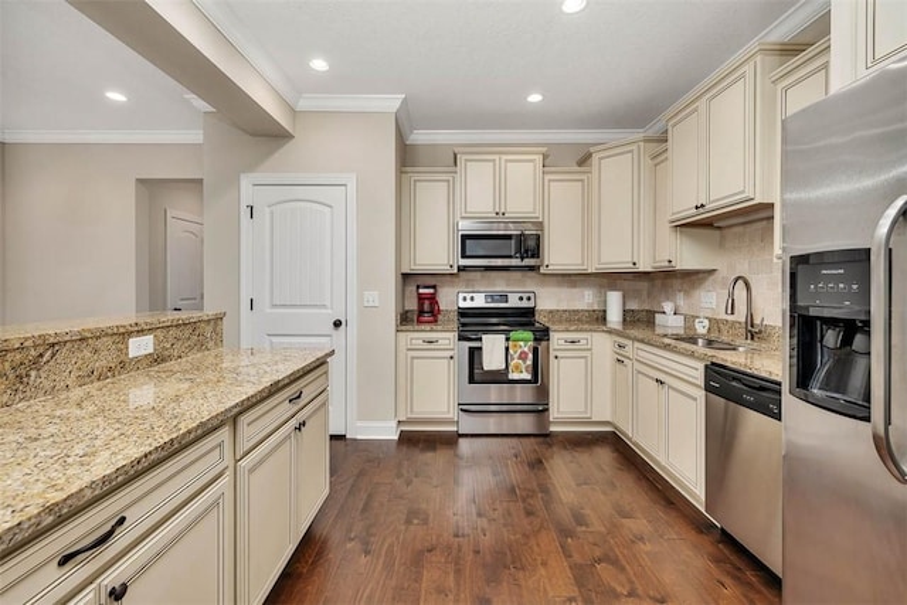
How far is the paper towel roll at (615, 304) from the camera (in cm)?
400.8
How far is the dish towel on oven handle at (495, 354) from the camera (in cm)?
350.2
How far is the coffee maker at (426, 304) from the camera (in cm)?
394.3
